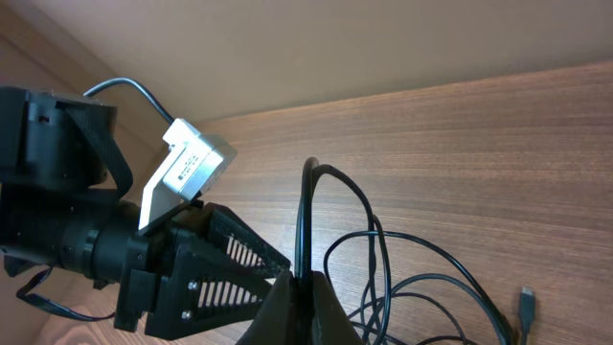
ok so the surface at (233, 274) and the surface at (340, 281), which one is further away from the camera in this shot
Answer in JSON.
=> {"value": "surface at (340, 281)"}
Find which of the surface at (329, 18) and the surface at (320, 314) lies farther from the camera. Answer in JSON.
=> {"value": "surface at (329, 18)"}
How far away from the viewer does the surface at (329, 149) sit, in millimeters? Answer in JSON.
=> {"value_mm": 564}
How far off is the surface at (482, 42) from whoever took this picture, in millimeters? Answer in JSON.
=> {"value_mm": 439}
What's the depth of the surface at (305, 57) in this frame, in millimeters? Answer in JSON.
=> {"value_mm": 586}
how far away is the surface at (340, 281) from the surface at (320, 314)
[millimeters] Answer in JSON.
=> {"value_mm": 365}
